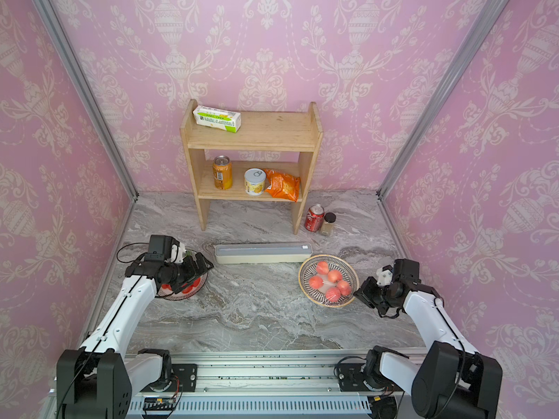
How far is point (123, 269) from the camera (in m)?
0.98
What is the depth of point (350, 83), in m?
0.87
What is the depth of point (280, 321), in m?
0.86
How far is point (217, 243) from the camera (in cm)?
105.7
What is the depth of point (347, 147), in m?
1.07
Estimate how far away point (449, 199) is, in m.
0.88
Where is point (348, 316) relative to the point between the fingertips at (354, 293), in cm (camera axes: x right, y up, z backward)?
-2.0, -7.4, 0.2
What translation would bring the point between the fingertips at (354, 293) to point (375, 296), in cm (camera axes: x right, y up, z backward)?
1.2, 2.7, 11.7
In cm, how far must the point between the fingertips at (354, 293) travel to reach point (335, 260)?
14.1
